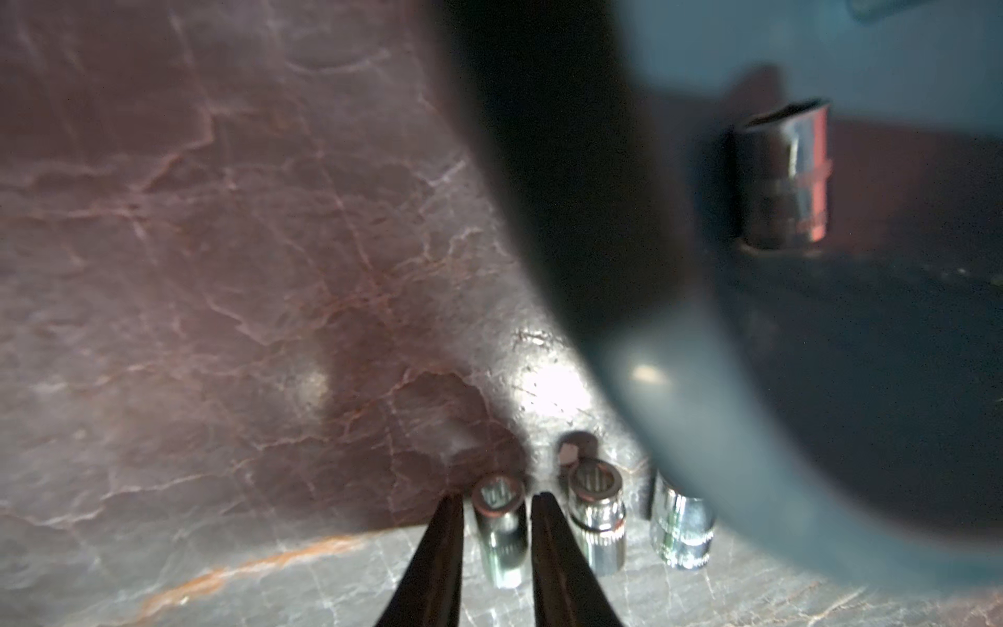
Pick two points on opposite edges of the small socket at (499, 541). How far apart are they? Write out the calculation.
True span: about 3.1 cm
Opposite edges: (497, 474), (502, 588)
Span in pixels = sqrt((502 - 497)^2 + (588 - 474)^2) = 114 px
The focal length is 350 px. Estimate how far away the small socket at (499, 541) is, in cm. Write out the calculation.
Distance = focal length * true span / span in pixels = 350 * 3.1 / 114 = 9.5 cm
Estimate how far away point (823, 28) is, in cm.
7.5
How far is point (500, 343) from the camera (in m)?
0.086
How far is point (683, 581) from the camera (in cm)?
12.9
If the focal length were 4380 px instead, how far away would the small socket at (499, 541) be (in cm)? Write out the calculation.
Distance = focal length * true span / span in pixels = 4380 * 3.1 / 114 = 119.1 cm
